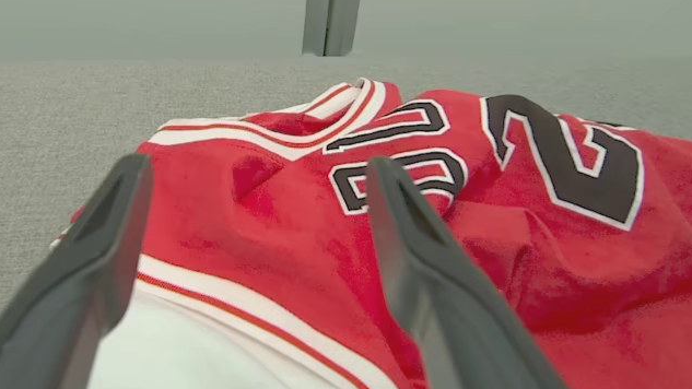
### Distance of the point at (177, 306) from the lens? Reply in plain English.
It's roughly 206 millimeters from the lens.

### Which is the more distant of the point at (105, 42) and the point at (640, 322)? Reply in plain English.
The point at (105, 42), by depth.

### Can you tell if the point at (457, 40) is more than 1000 millimeters away from the camera?
no

### Give me the depth of the point at (535, 375). Reply in plain English.
Looks like 70 millimeters.

### How far off is the point at (603, 346) from whoever took this picture? Reply in plain English.
Approximately 240 millimeters.

### Say the depth of the point at (28, 148). Reply in plain English.
I'd estimate 286 millimeters.

### Give an estimate of the distance between the point at (28, 148) and the point at (603, 346). Reply in plain English.
Somewhere around 302 millimeters.

